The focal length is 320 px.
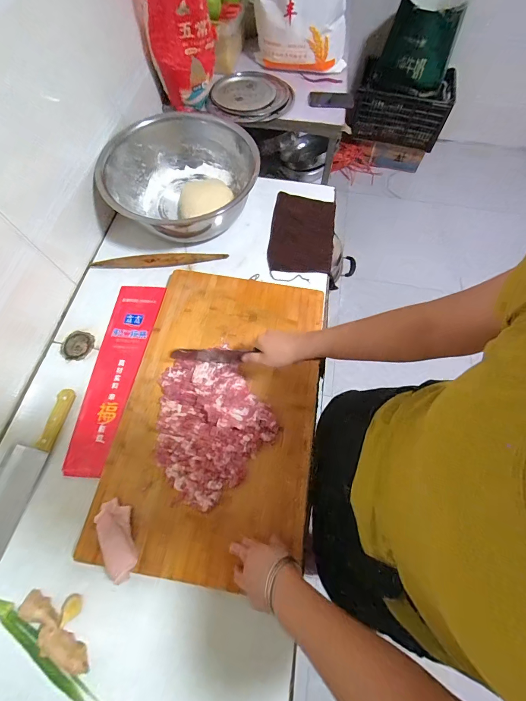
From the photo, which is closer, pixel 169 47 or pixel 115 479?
pixel 115 479

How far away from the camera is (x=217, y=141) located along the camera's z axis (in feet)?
2.731

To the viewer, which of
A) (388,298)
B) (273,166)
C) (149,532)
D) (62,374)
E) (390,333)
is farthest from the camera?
(388,298)

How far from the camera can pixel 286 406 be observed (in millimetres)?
681

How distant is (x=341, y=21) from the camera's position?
2.840 ft

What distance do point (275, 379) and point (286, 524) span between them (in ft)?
0.803

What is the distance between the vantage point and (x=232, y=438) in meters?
0.638

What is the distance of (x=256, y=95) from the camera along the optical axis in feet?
3.154

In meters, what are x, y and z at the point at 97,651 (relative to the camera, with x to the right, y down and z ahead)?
(-0.249, 0.435, 0.595)

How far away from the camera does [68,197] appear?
1.110 meters

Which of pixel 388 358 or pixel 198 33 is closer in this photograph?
pixel 388 358

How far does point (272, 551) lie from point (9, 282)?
28.25 inches

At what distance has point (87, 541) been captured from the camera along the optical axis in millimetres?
616

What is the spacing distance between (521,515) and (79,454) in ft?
2.207

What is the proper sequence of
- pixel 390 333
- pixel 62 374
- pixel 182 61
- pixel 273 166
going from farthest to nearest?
pixel 273 166
pixel 182 61
pixel 62 374
pixel 390 333

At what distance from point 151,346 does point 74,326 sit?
21.7 cm

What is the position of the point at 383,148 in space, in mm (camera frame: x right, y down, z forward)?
(701, -1194, 1665)

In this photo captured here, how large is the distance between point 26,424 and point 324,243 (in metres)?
0.786

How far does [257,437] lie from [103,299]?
19.54 inches

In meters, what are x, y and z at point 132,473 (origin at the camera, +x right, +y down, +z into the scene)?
(-0.233, 0.202, 0.638)

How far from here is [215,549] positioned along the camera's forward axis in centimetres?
61.1

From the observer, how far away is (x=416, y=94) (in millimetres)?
1396
